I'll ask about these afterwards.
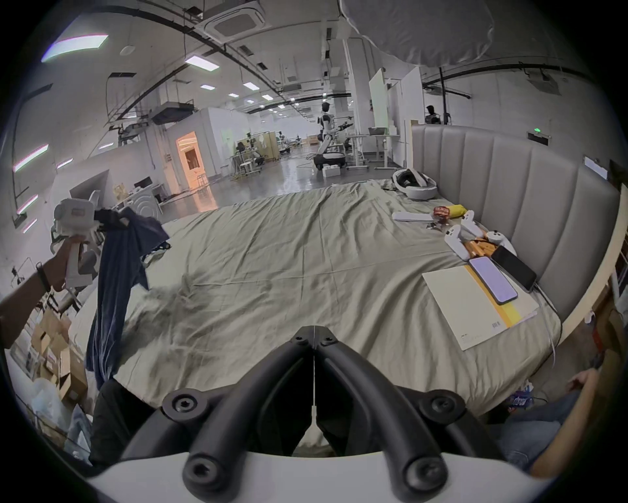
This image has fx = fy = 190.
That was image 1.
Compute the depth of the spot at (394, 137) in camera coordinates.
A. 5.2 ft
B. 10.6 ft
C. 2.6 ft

B.

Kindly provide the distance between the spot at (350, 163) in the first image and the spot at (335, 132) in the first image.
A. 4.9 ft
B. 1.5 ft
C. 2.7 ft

C.

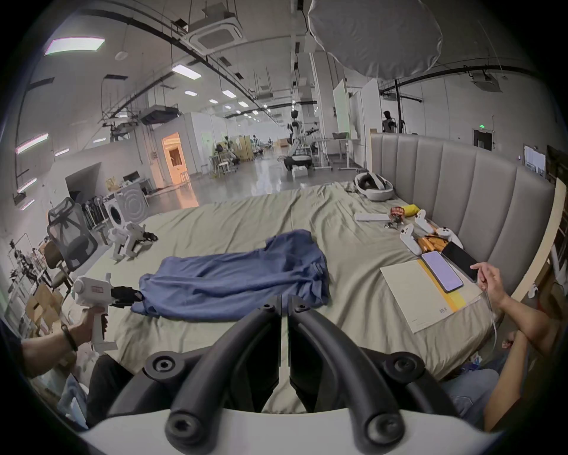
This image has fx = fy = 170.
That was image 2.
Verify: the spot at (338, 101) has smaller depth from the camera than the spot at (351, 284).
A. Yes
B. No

B.

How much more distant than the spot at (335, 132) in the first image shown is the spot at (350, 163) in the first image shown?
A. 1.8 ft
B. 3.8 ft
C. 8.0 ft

A.

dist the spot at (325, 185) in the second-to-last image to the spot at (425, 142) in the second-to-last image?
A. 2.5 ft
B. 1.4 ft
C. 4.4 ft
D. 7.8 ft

D.

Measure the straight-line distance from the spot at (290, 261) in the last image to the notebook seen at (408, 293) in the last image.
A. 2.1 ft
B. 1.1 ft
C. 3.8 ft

B.

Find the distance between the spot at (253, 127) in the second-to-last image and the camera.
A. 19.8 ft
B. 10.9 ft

A.

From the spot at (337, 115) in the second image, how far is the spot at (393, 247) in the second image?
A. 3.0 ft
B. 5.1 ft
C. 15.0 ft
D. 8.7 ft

C.

